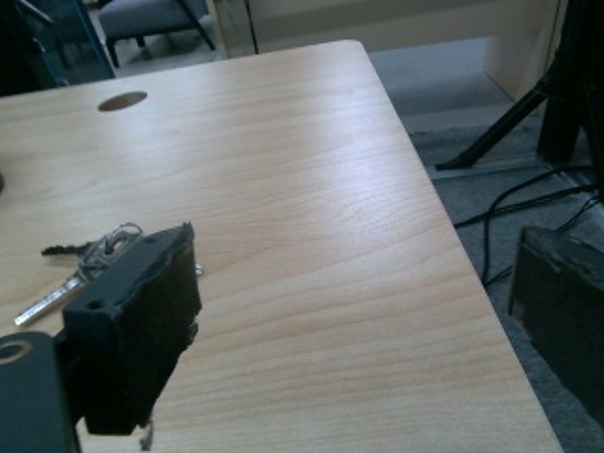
Query: What's the depth of the spot at pixel column 418, row 70 in this frame?
Result: 210.0 cm
Query: what is distance of the spot at pixel column 80, row 167 to the camera
Result: 31.0 cm
Query: Find the keys. Give the pixel, then the depth in centimeters.
Result: column 82, row 270, 20.5 cm
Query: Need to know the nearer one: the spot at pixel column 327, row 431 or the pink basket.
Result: I can't find the pink basket in this picture.
